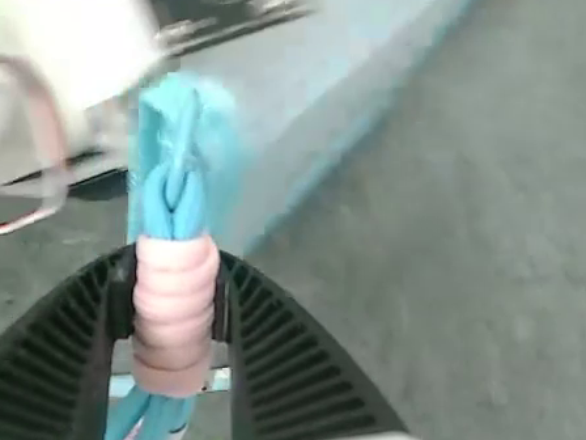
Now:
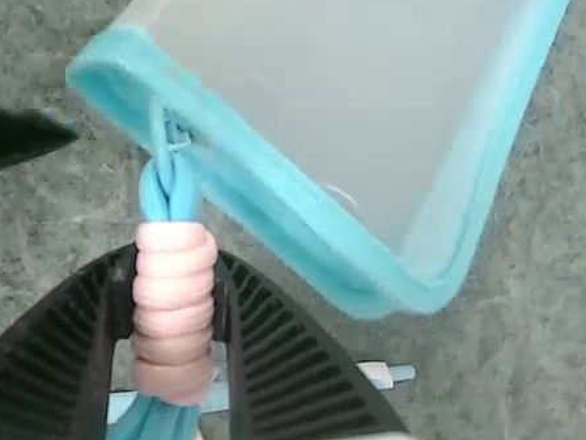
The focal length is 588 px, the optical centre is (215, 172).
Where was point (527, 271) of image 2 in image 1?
[413, 302]
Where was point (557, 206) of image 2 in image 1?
[438, 251]
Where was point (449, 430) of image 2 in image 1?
hidden
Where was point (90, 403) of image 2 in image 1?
on the gripper
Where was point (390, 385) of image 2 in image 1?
hidden
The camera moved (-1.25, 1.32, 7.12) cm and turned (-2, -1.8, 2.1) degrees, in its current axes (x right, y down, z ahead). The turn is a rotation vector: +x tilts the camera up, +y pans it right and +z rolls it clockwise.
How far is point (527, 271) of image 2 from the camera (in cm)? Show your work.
Match in image 1: (413, 302)
Lens distortion: small
With the camera's turn undone = (413, 302) rotated by (2, 1.8, -2.1) degrees = (437, 274)
Parallax in x = 437 − 527 = -90 px
Pixels from centre = 437 − 215 = 222 px
Depth = (focal length × move right − pixels from centre × move ahead) ÷ parallax = (588 × (-1.25) − 222 × 7.12) ÷ (-90) = (-735 − 1580.64) ÷ (-90) = -2315.64 ÷ (-90) = 25.7 cm
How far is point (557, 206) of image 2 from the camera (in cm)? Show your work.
Match in image 1: (438, 251)
Lens distortion: small
With the camera's turn undone = (438, 251) rotated by (2, 1.8, -2.1) degrees = (461, 222)
Parallax in x = 461 − 557 = -96 px
Pixels from centre = 461 − 215 = 246 px
Depth = (focal length × move right − pixels from centre × move ahead) ÷ parallax = (588 × (-1.25) − 246 × 7.12) ÷ (-96) = (-735 − 1751.52) ÷ (-96) = -2486.52 ÷ (-96) = 25.9 cm
